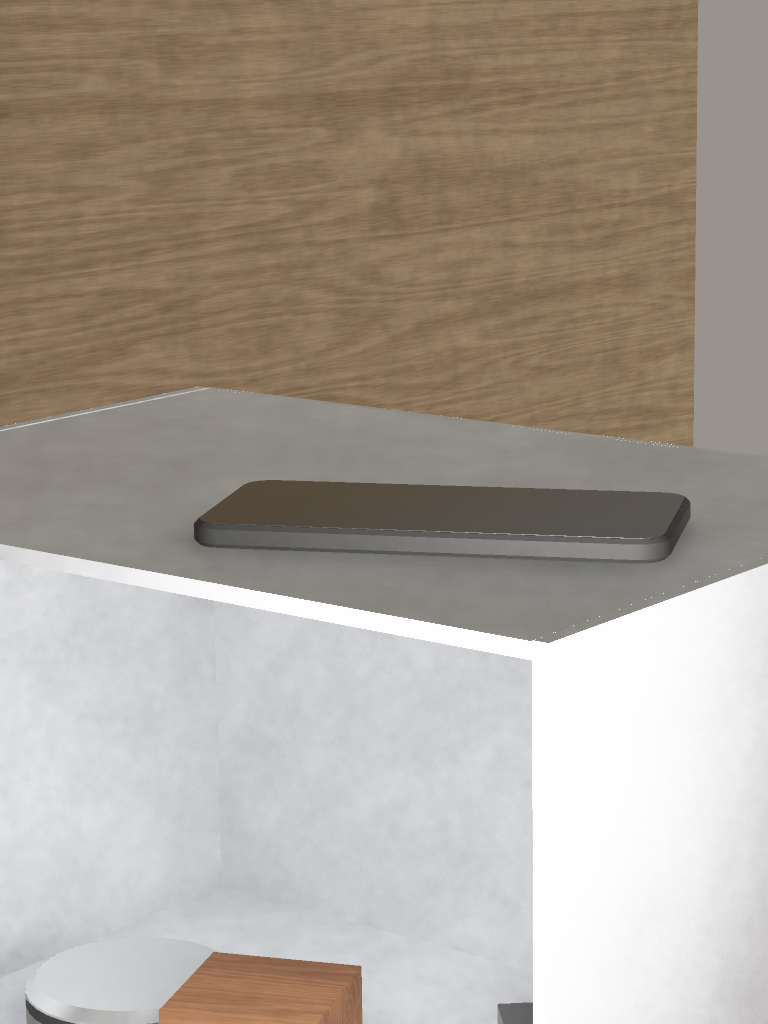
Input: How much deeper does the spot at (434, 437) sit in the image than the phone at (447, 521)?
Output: About 194mm.
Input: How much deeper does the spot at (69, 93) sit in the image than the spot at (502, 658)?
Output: About 3760mm.
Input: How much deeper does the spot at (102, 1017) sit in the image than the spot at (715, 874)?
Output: About 165mm.
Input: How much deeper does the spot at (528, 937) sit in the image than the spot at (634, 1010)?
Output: About 319mm.
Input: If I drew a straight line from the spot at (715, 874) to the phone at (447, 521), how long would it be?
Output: About 144mm.
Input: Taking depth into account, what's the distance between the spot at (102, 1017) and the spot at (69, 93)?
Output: About 4009mm.
